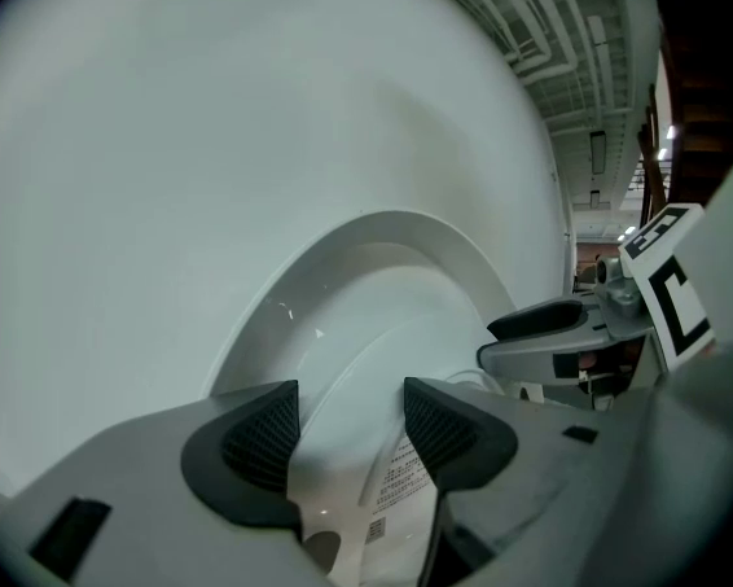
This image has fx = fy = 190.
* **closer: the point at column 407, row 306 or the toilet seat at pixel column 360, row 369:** toilet seat at pixel column 360, row 369
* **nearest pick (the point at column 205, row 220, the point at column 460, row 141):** point at column 205, row 220
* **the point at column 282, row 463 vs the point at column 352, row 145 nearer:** point at column 282, row 463
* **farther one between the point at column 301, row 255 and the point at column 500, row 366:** point at column 500, row 366
